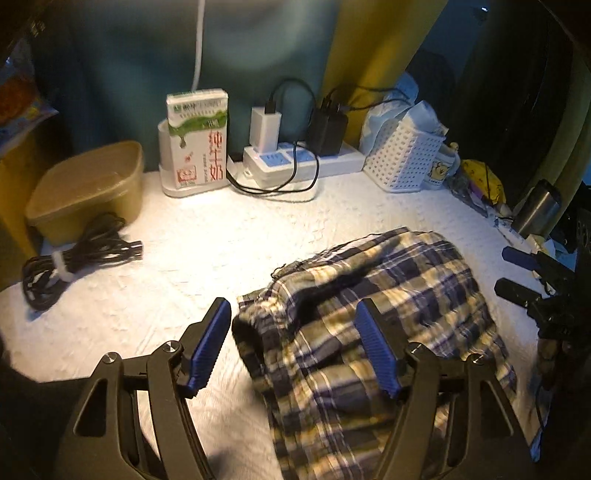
Range to the white textured table cover @ (185, 259) in mm? Use a full sentence.

The distance from the camera to the white textured table cover @ (185, 259) is 197 millimetres.

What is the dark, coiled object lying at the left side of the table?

It is a bundled black cable.

I'm wondering how far the surface at (140, 102) is from the white textured table cover @ (185, 259). In mm, please. Use a full sentence.

The distance from the white textured table cover @ (185, 259) to the surface at (140, 102) is 205 millimetres.

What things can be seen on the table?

There is a plaid cloth, a coiled cable, a plastic container, a small box with red writing, a power strip with plugs, and a white basket.

Compute the depth of the surface at (301, 305) in camera coordinates. In mm, please. Use a full sentence.

The z-distance from the camera to the surface at (301, 305) is 132 millimetres.

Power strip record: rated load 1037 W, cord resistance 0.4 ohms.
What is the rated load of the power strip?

1037 W

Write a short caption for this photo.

Robot grippers over checked cloth

